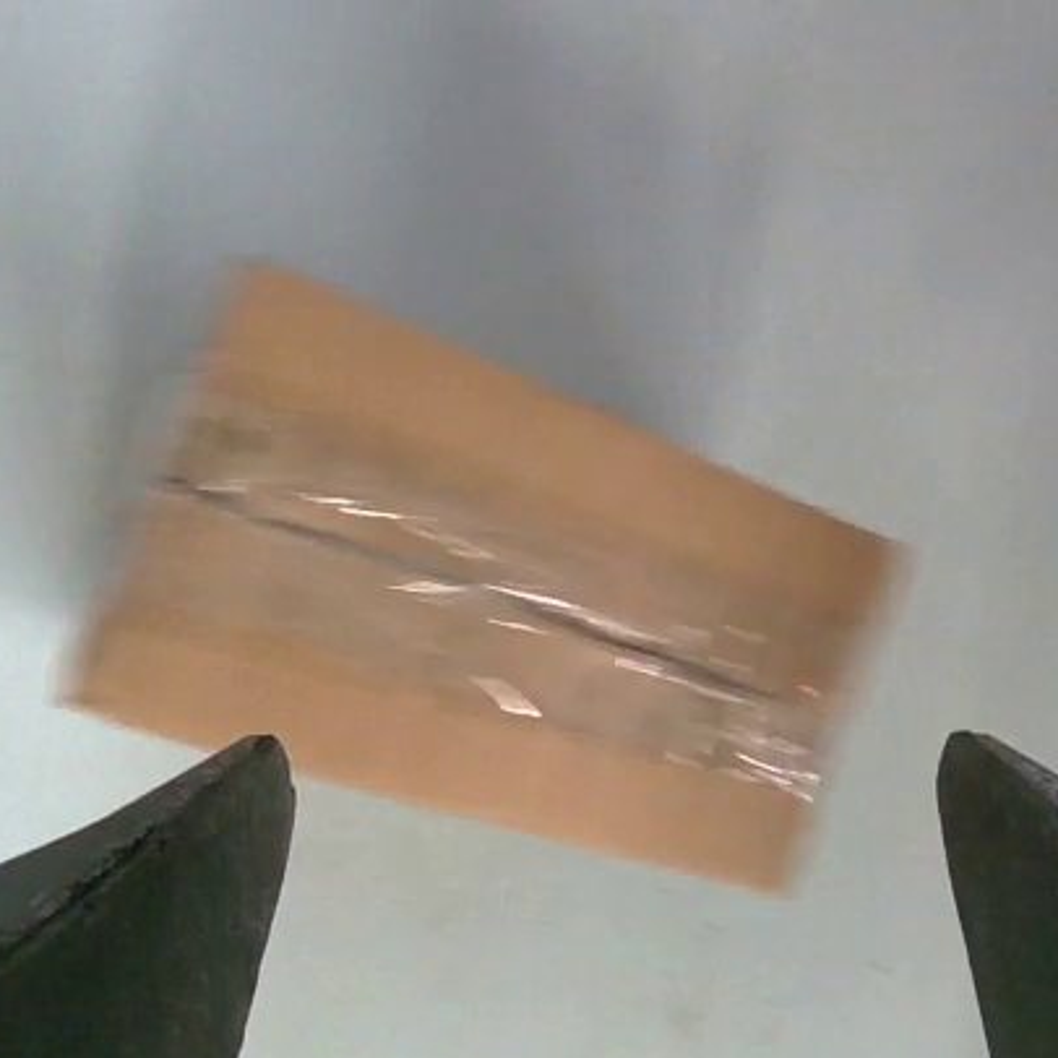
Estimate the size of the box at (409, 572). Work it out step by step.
Physical size: about 16.9 cm
Opposite edges: (159, 480), (829, 727)
Size in the image = sqrt((829 - 159)^2 + (727 - 480)^2) = 714 px
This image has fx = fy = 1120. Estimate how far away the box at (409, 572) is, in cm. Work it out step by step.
Distance = focal length * physical size / size in the image = 1120 * 16.9 / 714 = 26.5 cm
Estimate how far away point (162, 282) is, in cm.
32.2
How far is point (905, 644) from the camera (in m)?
0.448
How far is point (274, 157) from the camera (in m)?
0.328
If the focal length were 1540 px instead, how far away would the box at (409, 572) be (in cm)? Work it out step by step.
Distance = focal length * physical size / size in the image = 1540 * 16.9 / 714 = 36.5 cm
